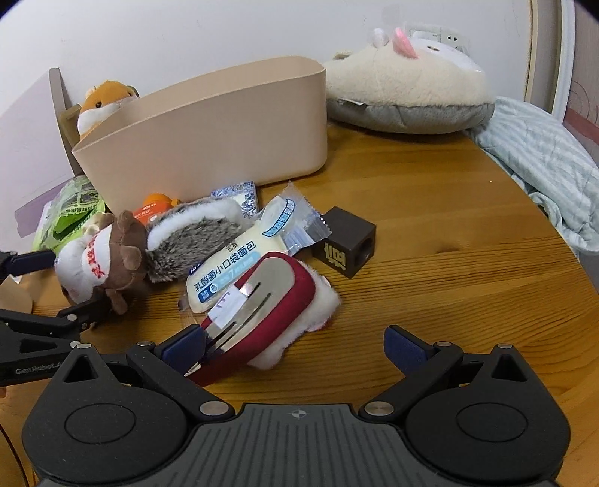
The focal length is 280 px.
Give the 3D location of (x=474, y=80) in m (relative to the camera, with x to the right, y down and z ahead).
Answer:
(0.228, -0.237, 0.252)

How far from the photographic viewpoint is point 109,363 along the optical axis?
0.238 ft

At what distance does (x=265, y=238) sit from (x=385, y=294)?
94 mm

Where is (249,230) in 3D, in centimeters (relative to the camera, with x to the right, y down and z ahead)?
(-3.5, -2.3, 19.5)

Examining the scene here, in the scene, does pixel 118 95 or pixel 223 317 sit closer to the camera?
pixel 223 317

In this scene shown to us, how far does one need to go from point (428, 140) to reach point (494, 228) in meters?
0.189

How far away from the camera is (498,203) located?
0.241 meters

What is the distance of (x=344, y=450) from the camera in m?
0.044

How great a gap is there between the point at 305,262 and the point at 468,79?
314 mm

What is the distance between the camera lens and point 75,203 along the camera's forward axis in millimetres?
317

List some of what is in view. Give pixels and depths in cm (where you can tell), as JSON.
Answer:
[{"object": "dark cube", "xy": [346, 245], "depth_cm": 18.5}, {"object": "striped blanket", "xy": [543, 161]}, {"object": "big cream cushion toy", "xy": [408, 94], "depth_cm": 26.6}, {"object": "wooden table", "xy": [449, 262], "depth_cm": 20.1}, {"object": "red furry clip", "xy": [273, 311], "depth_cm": 14.8}, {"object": "bread packet", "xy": [232, 270], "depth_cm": 18.8}]

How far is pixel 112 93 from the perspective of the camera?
0.990ft

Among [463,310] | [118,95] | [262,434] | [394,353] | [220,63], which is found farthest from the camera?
[220,63]

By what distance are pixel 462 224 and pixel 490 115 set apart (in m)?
0.262

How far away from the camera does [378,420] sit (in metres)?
0.055

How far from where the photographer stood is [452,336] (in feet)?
0.531

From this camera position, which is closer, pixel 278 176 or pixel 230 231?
pixel 230 231

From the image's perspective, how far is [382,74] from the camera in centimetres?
27.2
